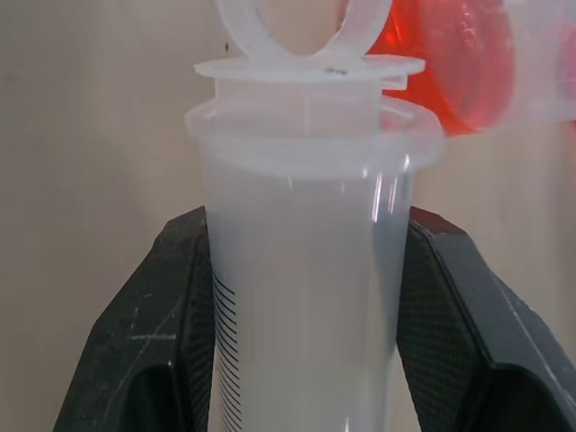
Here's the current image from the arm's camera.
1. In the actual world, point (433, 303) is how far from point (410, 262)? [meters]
About 0.010 m.
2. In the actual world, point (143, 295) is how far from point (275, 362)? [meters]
About 0.029 m.
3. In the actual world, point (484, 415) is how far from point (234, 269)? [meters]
About 0.041 m.
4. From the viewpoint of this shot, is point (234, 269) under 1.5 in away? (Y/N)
N.
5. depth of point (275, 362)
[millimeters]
About 83 mm.
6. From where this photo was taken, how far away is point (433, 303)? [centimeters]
About 7.1 cm.
